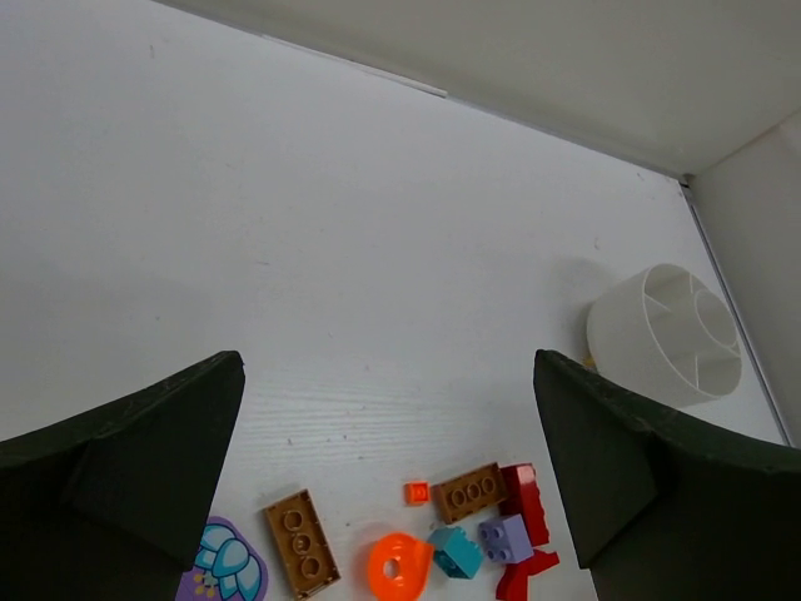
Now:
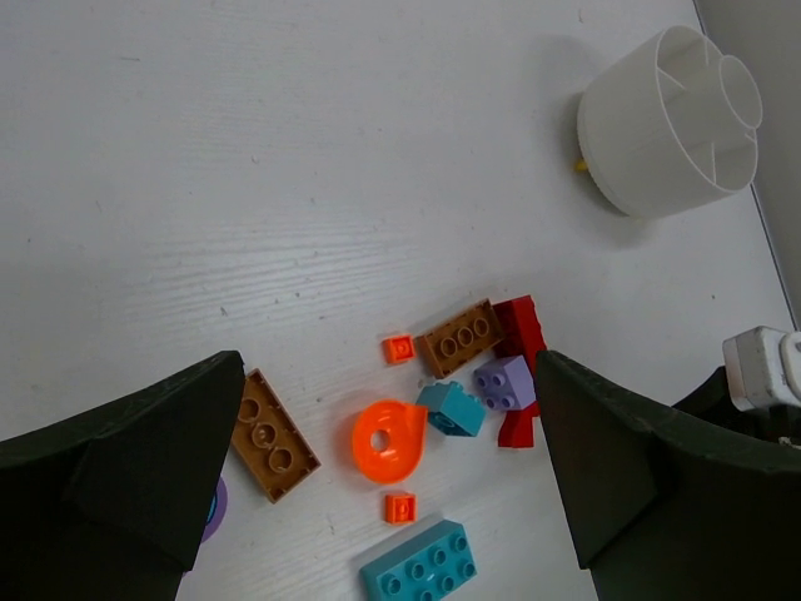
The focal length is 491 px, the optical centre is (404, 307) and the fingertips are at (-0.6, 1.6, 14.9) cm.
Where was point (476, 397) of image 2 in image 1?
[477, 544]
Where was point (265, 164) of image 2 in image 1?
[338, 338]
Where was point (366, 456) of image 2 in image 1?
[378, 580]
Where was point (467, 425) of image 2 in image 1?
[466, 567]
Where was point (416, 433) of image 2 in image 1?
[421, 567]
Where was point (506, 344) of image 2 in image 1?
[509, 505]
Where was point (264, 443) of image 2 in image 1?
[301, 551]
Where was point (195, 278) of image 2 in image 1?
[275, 414]
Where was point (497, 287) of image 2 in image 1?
[507, 454]
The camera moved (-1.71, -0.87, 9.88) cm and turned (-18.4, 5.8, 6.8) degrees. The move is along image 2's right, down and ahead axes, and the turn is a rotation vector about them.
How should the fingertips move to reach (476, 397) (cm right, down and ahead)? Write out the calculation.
Same point in image 1: (477, 544)
Lens distortion: small
Without the rotation = (477, 544) rotated by (18.4, -5.8, -6.8) degrees = (438, 363)
Disparity in x = 438 - 476 = -38 px
Pixels from centre = 438 - 404 = 34 px
Depth = (focal length · move right - pixels from centre · move ahead) / disparity = (491 · (-1.71) - 34 · 9.88) / (-38) = (-839.61 - 335.92) / (-38) = -1175.53 / (-38) = 30.9 cm
Right of the camera = (x - centre x) · depth / focal length = (476 - 404) · 30.9 / 491 = 4.5 cm
Down from the camera = (y - centre y) · depth / focal length = (397 - 307) · 30.9 / 491 = 5.7 cm
Offset = (right, down, depth) - fingertips = (4.5, 5.7, 30.9) - (-0.6, 1.6, 14.9) = (5.1, 4.1, 16.0) cm
Between the fingers? no
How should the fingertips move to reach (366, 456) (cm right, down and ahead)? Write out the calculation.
Same point in image 1: (378, 580)
Lens distortion: small
Without the rotation = (378, 580) rotated by (18.4, -5.8, -6.8) degrees = (354, 405)
Disparity in y = 405 - 456 = -51 px
Pixels from centre = 405 - 307 = 98 px
Depth = (focal length · move down - pixels from centre · move ahead) / disparity = (491 · (-0.87) - 98 · 9.88) / (-51) = (-427.17 - 968.24) / (-51) = -1395.41 / (-51) = 27.4 cm
Right of the camera = (x - centre x) · depth / focal length = (366 - 404) · 27.4 / 491 = -2.1 cm
Down from the camera = (y - centre y) · depth / focal length = (456 - 307) · 27.4 / 491 = 8.3 cm
Offset = (right, down, depth) - fingertips = (-2.1, 8.3, 27.4) - (-0.6, 1.6, 14.9) = (-1.5, 6.7, 12.5) cm
Between the fingers? no
